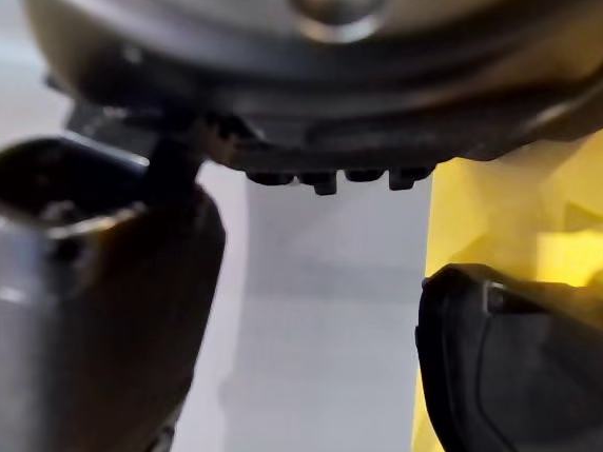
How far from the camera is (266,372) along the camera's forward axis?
1.392 feet

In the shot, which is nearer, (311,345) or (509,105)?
(509,105)

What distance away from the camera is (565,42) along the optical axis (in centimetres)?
4.9

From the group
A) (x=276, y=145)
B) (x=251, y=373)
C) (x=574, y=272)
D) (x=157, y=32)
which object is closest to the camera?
(x=157, y=32)

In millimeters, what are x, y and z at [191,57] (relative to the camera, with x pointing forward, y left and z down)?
(47, 16, -24)

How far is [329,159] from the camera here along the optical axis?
0.237 ft

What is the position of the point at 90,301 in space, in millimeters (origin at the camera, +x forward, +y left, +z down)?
(43, 29, 10)

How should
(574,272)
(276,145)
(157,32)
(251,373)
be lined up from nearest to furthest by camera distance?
(157,32), (276,145), (574,272), (251,373)

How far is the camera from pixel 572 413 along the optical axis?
0.118 metres

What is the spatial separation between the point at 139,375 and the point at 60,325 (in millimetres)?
17

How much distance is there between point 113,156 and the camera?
5.0 cm

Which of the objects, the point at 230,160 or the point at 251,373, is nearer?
the point at 230,160

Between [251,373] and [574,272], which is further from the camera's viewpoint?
[251,373]

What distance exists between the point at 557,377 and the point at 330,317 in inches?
12.52

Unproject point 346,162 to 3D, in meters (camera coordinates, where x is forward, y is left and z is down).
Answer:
(0.074, -0.011, -0.014)

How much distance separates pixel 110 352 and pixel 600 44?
9.1cm

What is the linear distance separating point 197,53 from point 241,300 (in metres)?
0.414

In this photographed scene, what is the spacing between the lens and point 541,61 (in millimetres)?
51

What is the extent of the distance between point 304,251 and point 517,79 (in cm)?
39.2

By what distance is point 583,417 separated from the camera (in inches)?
4.46

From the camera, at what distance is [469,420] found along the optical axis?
0.553 ft

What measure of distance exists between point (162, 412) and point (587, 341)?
13.4cm

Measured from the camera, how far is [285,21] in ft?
0.147
